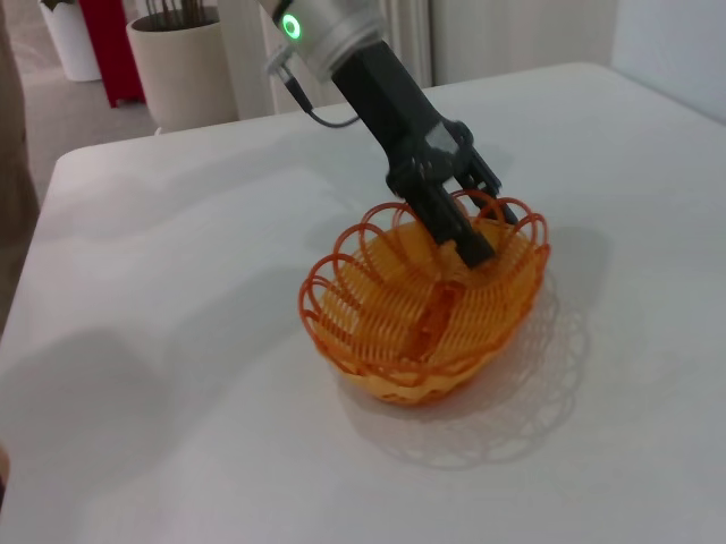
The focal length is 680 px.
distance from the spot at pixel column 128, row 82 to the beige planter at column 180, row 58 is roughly 25.1 inches
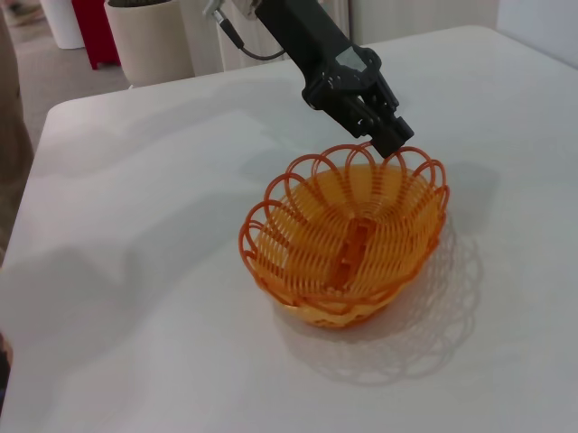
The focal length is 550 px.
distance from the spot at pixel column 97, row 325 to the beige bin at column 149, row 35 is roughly 62.7 inches
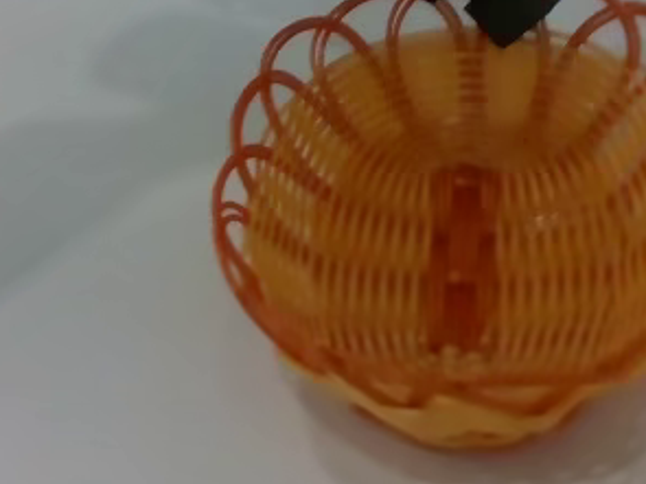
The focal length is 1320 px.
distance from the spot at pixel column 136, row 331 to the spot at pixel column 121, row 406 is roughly 1.1 inches
